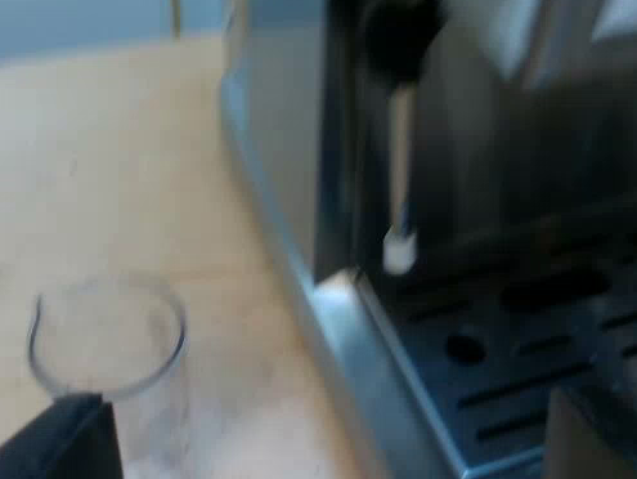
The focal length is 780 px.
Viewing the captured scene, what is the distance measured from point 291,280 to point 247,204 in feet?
0.270

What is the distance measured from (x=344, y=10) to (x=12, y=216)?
0.271 metres

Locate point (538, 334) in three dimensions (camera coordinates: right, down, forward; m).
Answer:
(0.097, 0.042, 0.343)

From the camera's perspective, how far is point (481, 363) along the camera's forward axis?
331mm

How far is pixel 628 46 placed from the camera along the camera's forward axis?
0.173 metres

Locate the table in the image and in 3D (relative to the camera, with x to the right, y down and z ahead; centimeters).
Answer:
[9, 164], at (-19.5, -4.7, 49.7)

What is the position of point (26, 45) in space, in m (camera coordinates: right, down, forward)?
(-0.351, -0.232, 0.953)

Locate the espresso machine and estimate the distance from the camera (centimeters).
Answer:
(278, 138), 37.1 centimeters

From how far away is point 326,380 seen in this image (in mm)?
363

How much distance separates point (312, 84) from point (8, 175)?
261 mm

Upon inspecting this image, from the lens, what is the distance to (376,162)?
1.046 ft

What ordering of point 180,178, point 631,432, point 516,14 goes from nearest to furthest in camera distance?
1. point 631,432
2. point 516,14
3. point 180,178

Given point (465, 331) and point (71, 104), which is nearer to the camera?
point (465, 331)

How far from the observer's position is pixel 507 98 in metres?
0.327

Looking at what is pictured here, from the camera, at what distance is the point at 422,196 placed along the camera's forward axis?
13.68 inches

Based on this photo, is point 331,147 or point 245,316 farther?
point 245,316

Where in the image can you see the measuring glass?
[111,383]

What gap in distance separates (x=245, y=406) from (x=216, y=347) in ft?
0.129

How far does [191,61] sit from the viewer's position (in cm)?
58.4

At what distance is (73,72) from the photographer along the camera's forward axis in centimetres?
56.9
